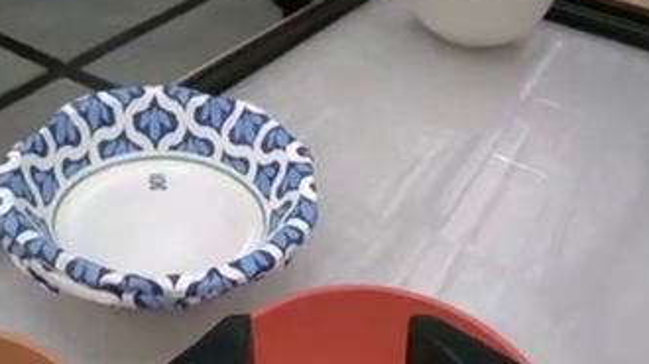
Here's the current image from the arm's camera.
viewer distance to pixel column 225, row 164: 0.418 meters
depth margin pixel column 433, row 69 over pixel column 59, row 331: 0.296 meters
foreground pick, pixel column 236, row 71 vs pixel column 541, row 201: Pixel column 541, row 201
